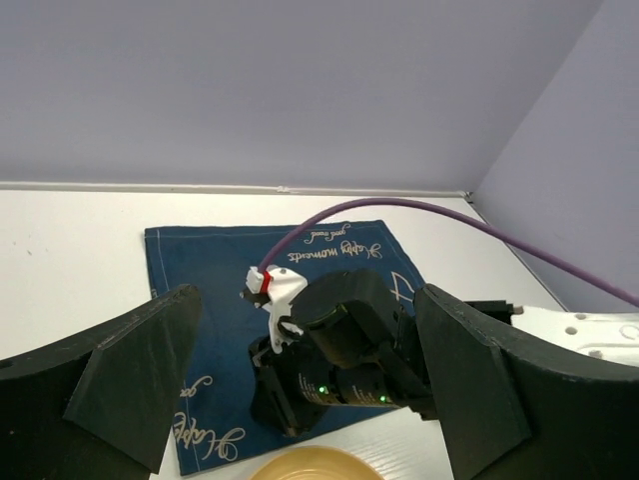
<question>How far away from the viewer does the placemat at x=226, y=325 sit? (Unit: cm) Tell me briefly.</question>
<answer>52.9 cm or so.</answer>
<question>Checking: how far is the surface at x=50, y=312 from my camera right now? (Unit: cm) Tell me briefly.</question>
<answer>Estimated at 47.1 cm.</answer>
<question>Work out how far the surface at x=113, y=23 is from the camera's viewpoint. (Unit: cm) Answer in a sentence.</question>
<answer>Its depth is about 51.8 cm.</answer>
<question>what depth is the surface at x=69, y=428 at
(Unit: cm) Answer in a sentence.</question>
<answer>It's 7.4 cm away.</answer>
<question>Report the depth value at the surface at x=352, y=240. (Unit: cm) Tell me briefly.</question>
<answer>Somewhere near 74.7 cm.</answer>
